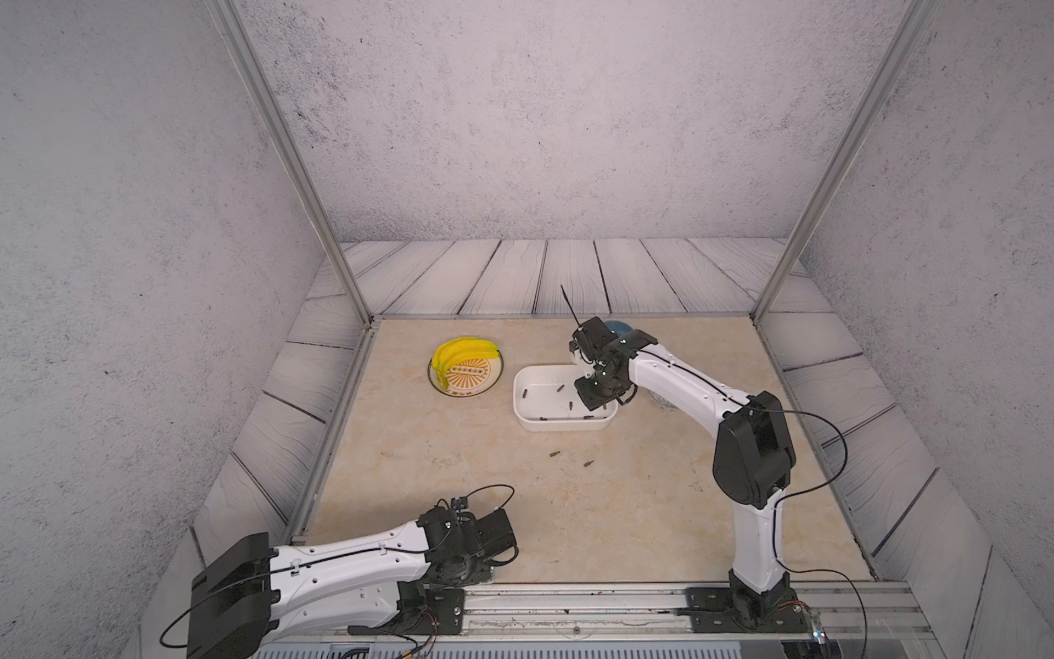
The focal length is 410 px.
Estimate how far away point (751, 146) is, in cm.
90.2
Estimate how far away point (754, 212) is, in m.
1.017
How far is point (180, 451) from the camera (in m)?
0.625
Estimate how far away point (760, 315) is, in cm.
124.0
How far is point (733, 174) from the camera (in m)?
0.948
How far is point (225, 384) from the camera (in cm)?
71.4
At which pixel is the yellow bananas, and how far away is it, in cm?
(448, 353), 107.5 cm
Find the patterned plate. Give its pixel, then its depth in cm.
(466, 378), 108.3 cm
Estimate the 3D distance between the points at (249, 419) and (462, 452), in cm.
42.0
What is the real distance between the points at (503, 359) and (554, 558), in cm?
50.4
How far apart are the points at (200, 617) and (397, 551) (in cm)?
20.0
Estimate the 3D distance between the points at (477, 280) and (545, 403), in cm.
40.5
